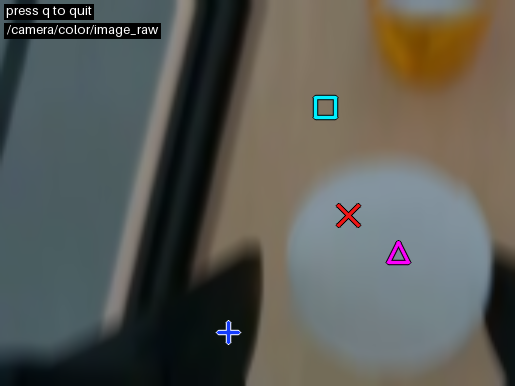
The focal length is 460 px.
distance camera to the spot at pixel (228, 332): 82 millimetres.
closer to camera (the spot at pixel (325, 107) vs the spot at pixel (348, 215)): The spot at pixel (348, 215).
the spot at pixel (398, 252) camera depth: 88 millimetres.
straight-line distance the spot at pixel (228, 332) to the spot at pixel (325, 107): 107 millimetres.
